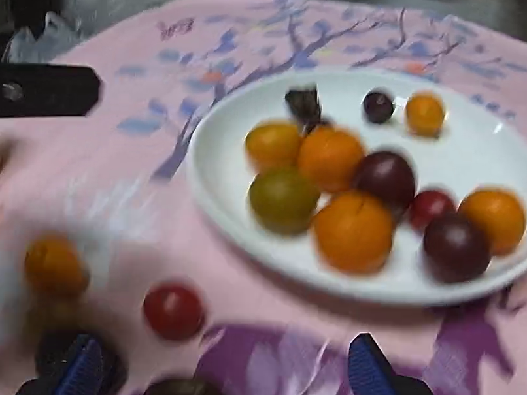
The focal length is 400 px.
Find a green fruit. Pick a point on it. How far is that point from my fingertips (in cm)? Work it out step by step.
Where the fingertips would meet: pixel (229, 346), depth ≈ 12.9 cm
Green fruit: pixel (283, 199), depth ≈ 21.7 cm
Forward = object depth - fingertip depth = 21.7 - 12.9 = 8.8 cm
Right of the fingertips ≈ 3.0 cm
Down from the fingertips ≈ -5.6 cm
Total distance = √(forward² + right² + down²) = √(8.8² + 3.0² + (-5.6)²) = 10.9 cm
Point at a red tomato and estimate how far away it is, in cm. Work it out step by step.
Pixel: (174, 311)
Opposite edges: (164, 282), (183, 339)
Size in pixels = √((183 - 164)² + (339 - 282)²) = 60 px
Actual size ≈ 3.0 cm
Depth = focal length × actual size / size in pixels = 400 × 3.0 / 60 = 20.0 cm
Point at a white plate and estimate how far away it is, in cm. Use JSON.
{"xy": [476, 151], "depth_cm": 27.1}
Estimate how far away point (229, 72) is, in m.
0.417
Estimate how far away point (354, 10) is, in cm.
54.0
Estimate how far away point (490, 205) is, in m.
0.187
